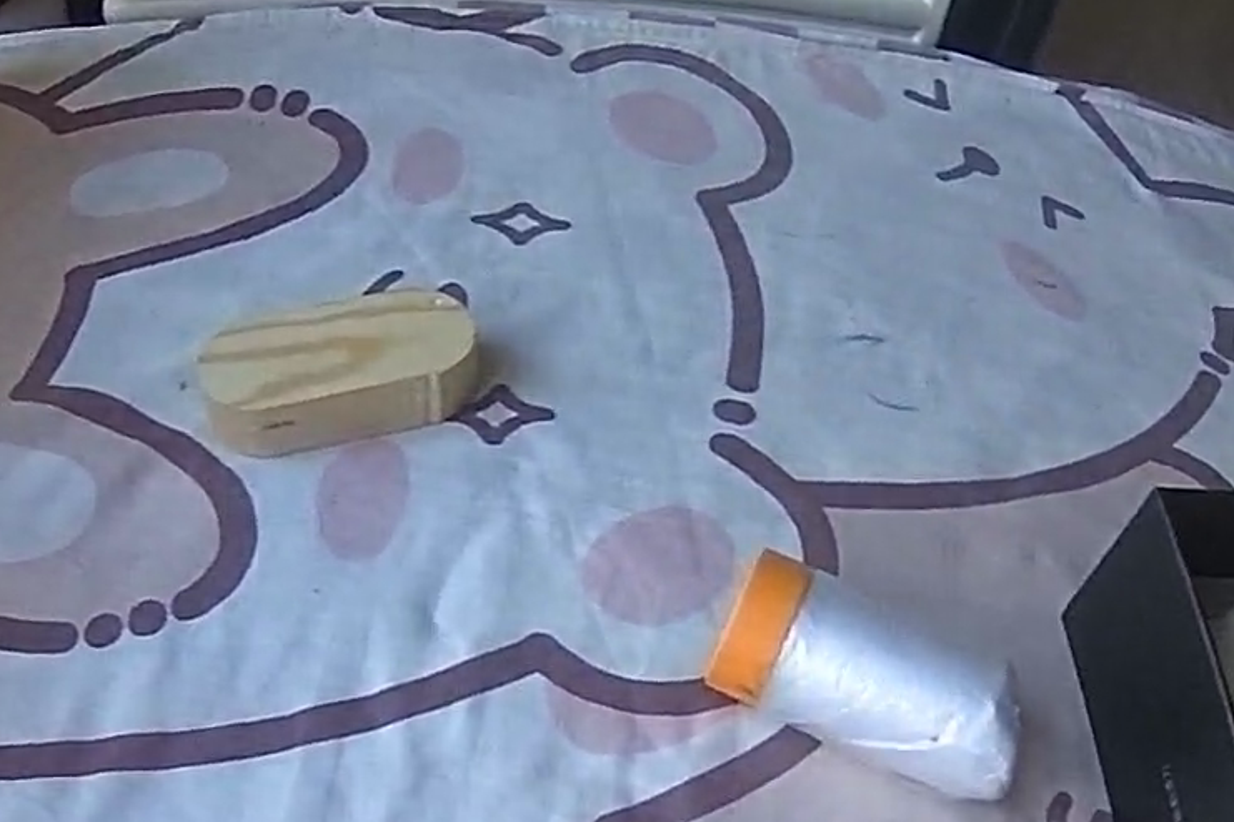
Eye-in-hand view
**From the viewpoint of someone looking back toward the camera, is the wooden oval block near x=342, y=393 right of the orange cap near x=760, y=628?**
yes

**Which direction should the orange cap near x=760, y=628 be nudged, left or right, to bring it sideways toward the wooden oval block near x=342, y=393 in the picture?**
left

